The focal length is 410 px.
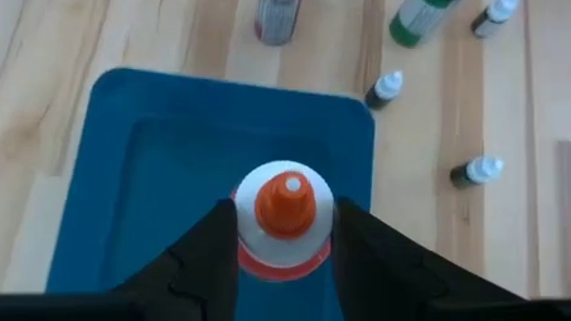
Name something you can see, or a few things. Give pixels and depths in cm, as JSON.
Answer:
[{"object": "orange food coloring bottle", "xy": [284, 220], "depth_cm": 9.9}]

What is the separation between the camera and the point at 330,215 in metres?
0.11

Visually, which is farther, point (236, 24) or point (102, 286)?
point (236, 24)

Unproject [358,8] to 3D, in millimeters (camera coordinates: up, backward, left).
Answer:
(139, -373, -66)

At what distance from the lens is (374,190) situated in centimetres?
33.3

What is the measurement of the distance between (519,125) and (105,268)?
0.36 m

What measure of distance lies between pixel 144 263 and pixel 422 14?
0.939ft

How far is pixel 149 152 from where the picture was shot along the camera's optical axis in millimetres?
318

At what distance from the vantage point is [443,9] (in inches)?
12.32

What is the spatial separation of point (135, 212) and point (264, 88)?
0.14 metres

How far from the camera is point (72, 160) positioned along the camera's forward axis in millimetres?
310

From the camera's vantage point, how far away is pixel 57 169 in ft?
1.00

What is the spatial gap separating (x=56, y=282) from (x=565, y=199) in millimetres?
383

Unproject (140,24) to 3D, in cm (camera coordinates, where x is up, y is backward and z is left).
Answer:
(11.9, -34.5, 12.7)

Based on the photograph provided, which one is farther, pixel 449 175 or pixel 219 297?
pixel 449 175

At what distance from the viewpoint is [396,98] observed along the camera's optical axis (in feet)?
1.17

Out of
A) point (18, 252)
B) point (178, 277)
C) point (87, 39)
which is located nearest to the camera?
point (178, 277)

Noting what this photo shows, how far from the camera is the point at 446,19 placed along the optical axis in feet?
1.25
